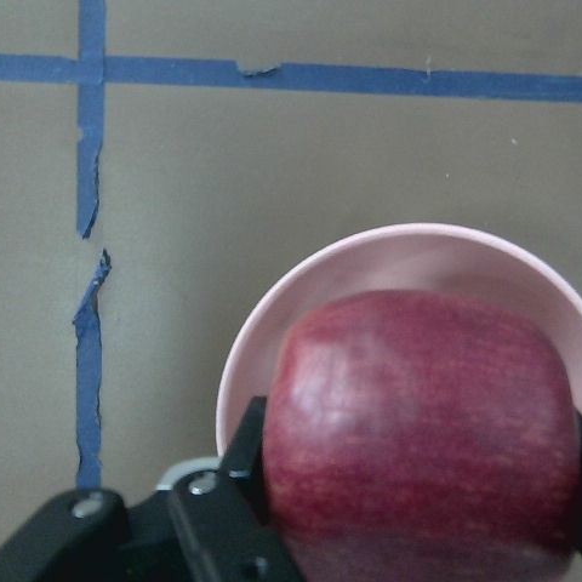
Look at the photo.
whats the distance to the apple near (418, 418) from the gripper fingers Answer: 45 mm
